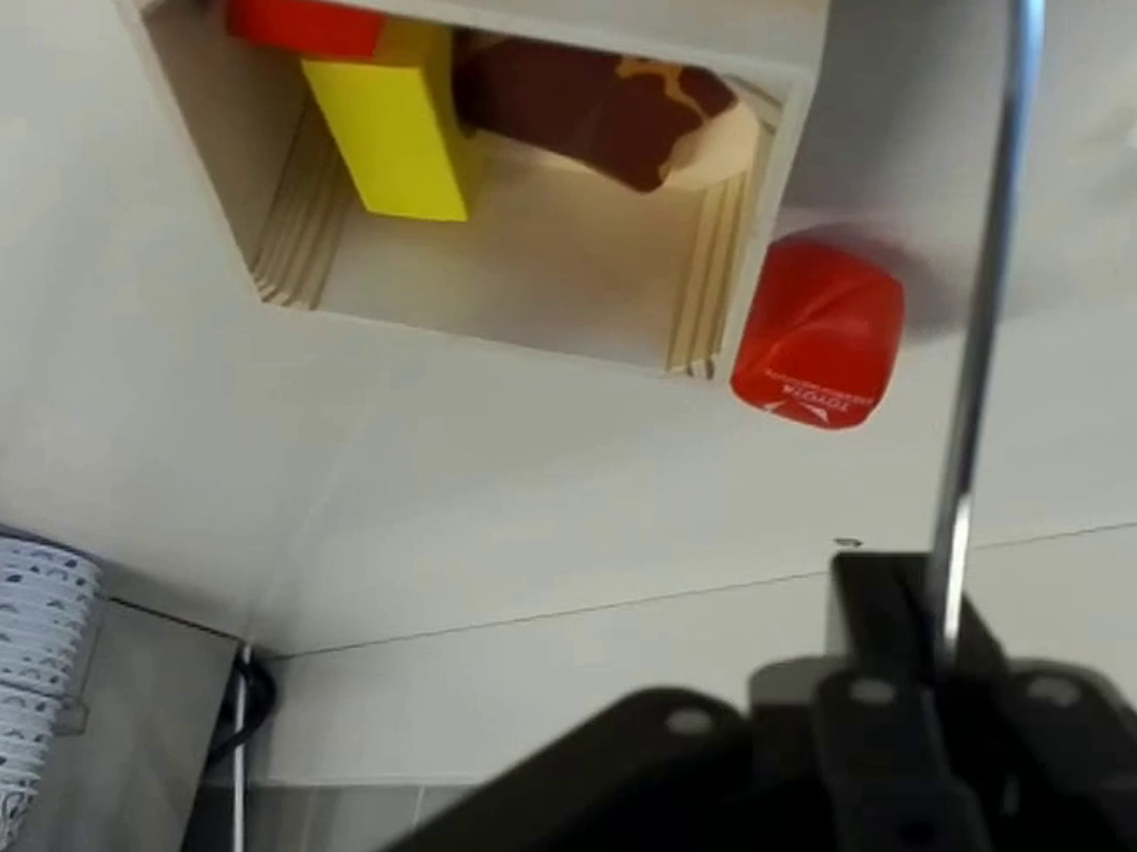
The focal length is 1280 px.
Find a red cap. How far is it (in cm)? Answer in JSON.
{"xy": [816, 358], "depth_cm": 37.1}
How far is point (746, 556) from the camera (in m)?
0.66
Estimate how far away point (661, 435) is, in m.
0.54
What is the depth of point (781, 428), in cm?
51.7
